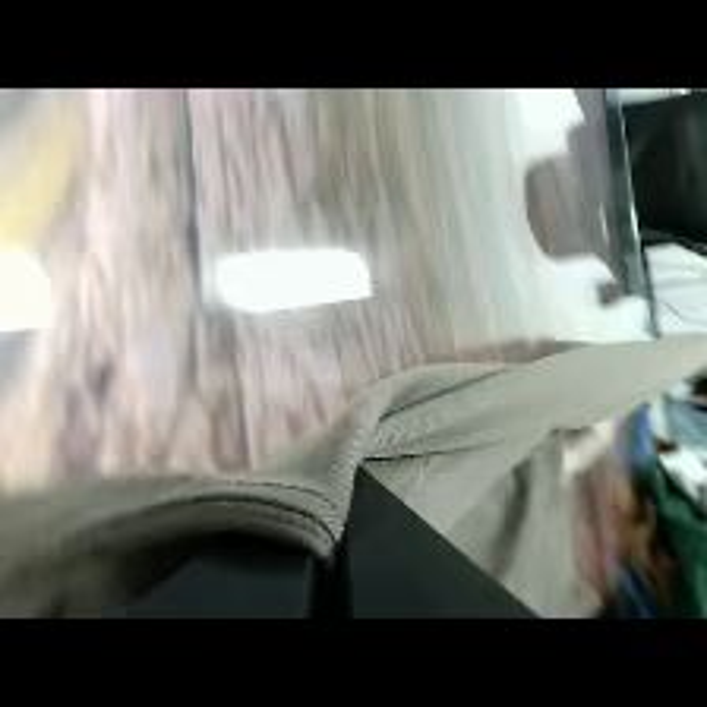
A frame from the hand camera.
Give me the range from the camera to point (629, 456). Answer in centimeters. 99.8 centimeters, roughly.
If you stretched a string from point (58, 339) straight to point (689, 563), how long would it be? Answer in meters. Around 0.837 meters, point to point.
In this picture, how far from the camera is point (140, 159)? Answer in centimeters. I'd estimate 34.3 centimeters.
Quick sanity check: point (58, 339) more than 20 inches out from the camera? No
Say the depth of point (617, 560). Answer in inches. Somewhere near 36.0 inches.
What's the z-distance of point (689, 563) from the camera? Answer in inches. Estimated at 35.3 inches.
